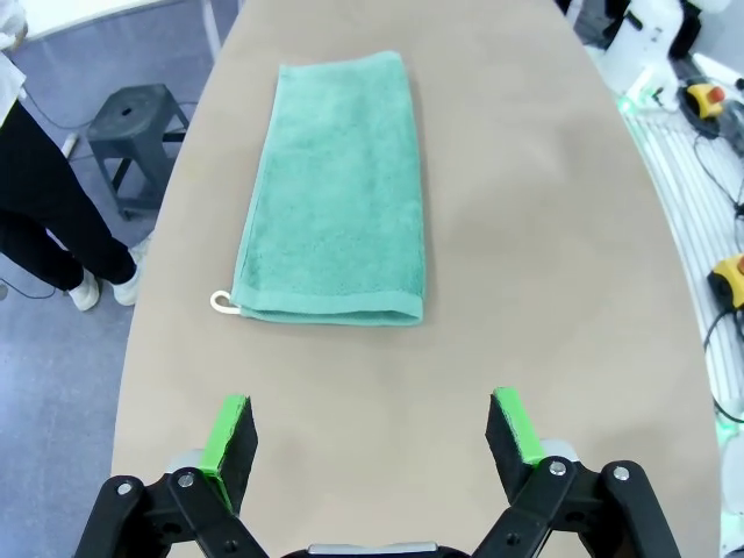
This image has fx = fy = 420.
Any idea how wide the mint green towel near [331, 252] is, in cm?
about 17.1 centimeters
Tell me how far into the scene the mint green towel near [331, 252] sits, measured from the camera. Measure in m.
about 0.387 meters
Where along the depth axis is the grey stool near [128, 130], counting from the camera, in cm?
about 109.9 centimeters
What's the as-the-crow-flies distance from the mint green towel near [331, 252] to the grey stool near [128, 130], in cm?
about 110.8 centimeters
